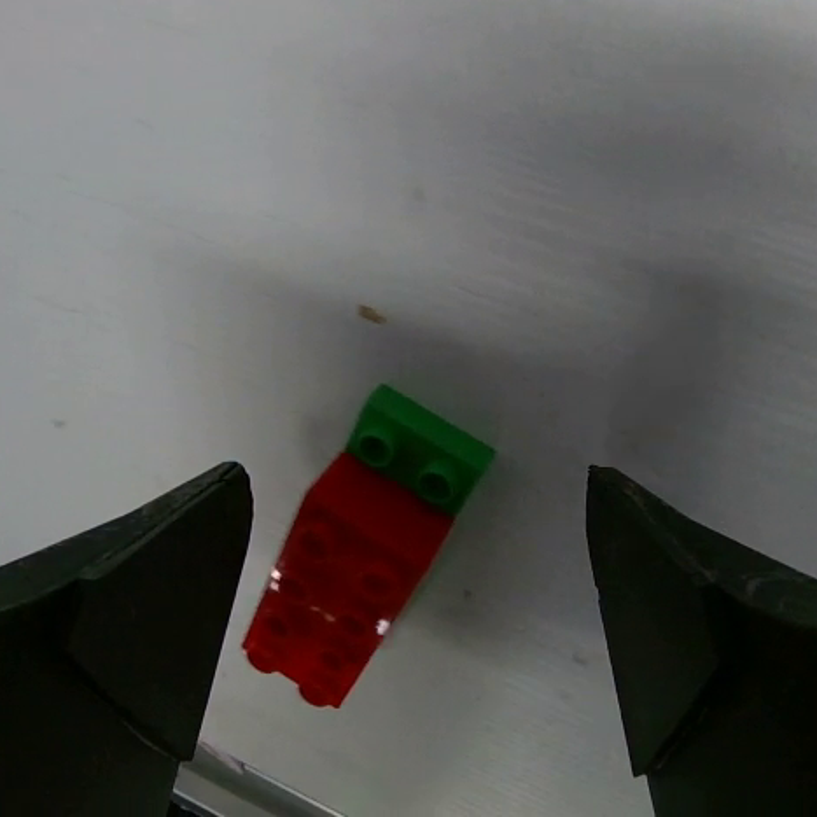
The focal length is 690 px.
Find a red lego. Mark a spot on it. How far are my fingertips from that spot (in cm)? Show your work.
Where the fingertips would meet: pixel (415, 481), depth ~ 14.9 cm
Red lego: pixel (366, 537), depth ~ 14.9 cm
Ahead = object depth - fingertip depth = 14.9 - 14.9 = 0.0 cm
Right of the fingertips ~ -1.1 cm
Down from the fingertips ~ 1.2 cm
Total distance = sqrt(ahead**2 + right**2 + down**2) = sqrt(0.0**2 + (-1.1)**2 + 1.2**2) = 1.6 cm
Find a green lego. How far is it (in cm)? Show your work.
Pixel: (401, 439)
Opposite edges: (360, 415), (474, 484)
Span in pixels = sqrt((474 - 360)**2 + (484 - 415)**2) = 133 px
Actual span ~ 3.0 cm
Distance from the camera = focal length * actual span / span in pixels = 690 * 3.0 / 133 = 15.6 cm
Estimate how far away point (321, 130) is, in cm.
13.7
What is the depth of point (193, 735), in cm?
11.8
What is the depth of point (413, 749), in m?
0.23
